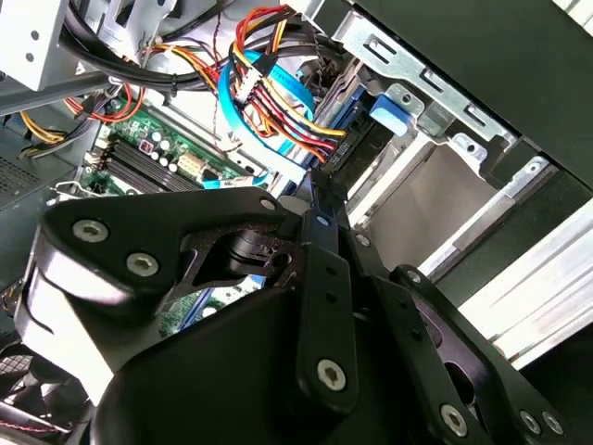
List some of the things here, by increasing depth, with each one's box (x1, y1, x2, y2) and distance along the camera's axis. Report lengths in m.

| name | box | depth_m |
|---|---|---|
| blue plastic latch | [370, 95, 411, 136] | 0.149 |
| black cable | [64, 0, 120, 61] | 0.187 |
| black cable | [60, 5, 293, 91] | 0.196 |
| black cable | [184, 32, 344, 61] | 0.222 |
| black computer fan | [0, 335, 90, 435] | 0.309 |
| green circuit board | [109, 108, 241, 179] | 0.318 |
| black memory slot | [108, 140, 201, 192] | 0.324 |
| green circuit board | [80, 172, 127, 196] | 0.346 |
| green circuit board | [159, 291, 202, 337] | 0.424 |

